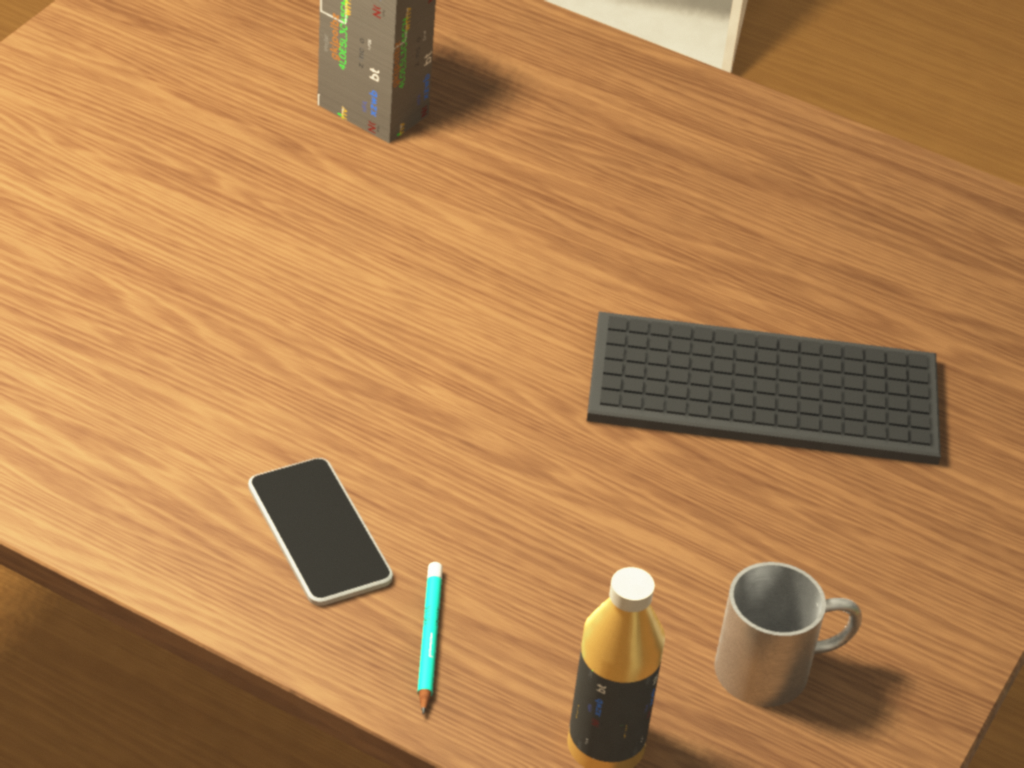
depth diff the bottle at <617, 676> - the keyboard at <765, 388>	-0.4 m
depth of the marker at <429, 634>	1.8 m
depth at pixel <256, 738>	2.7 m
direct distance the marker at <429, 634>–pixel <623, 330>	0.4 m
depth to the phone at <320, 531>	1.9 m
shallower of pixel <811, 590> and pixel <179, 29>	Pixel <811, 590>
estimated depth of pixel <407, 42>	2.2 m
